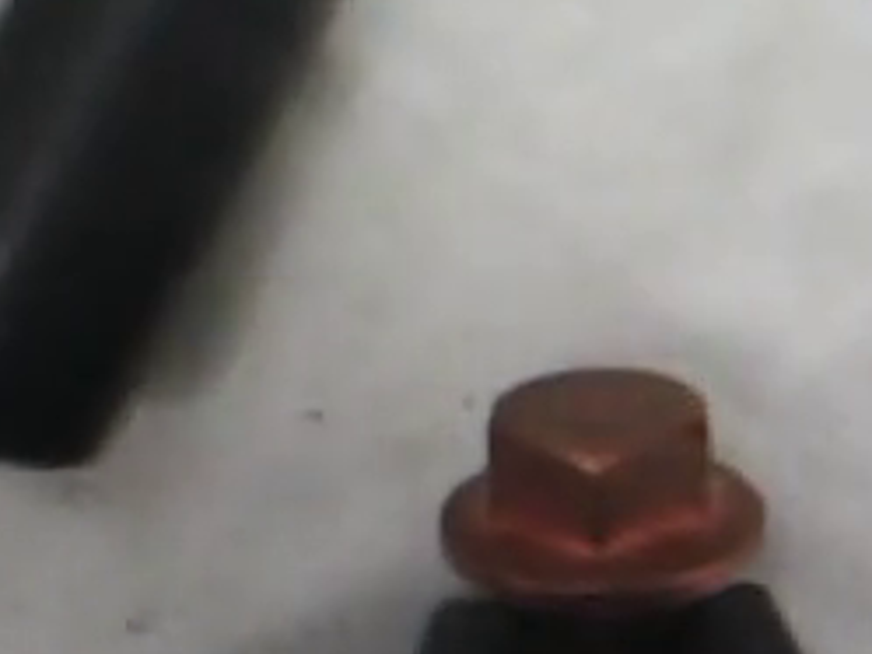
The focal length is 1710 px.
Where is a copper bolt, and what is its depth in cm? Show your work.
Location: (600, 505)
Endpoints: (460, 489), (751, 489)
Span in pixels = 751 − 460 = 291 px
Real span ≈ 1.8 cm
Depth = focal length × real span ÷ span in pixels = 1710 × 1.8 ÷ 291 = 10.6 cm
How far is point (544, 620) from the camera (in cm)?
10.5
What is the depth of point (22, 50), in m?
0.103
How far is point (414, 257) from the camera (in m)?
0.125
